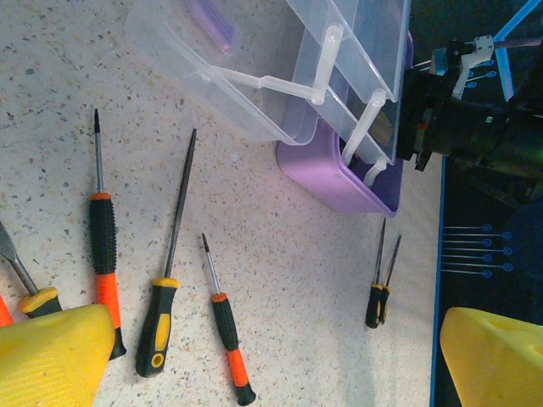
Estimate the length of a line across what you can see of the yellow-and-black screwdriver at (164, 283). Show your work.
Physical size ≈ 17.1 cm
Edges: (147, 376), (194, 129)
Size in the image = sqrt((194 - 147)^2 + (376 - 129)^2) = 251 px
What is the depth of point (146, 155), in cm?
22.1
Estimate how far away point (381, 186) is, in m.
0.39
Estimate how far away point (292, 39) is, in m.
0.36
